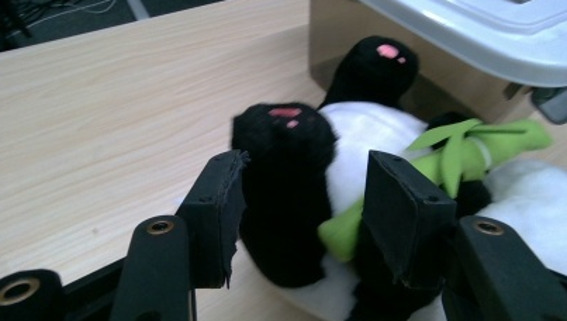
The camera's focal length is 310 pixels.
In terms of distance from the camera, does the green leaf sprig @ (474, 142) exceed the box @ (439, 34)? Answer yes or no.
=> no
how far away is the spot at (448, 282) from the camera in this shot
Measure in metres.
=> 0.072m
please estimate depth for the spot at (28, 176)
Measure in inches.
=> 10.0in
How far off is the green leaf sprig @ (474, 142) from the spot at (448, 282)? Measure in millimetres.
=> 95mm
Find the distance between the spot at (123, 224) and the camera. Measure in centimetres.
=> 23.0cm
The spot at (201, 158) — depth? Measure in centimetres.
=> 27.5cm
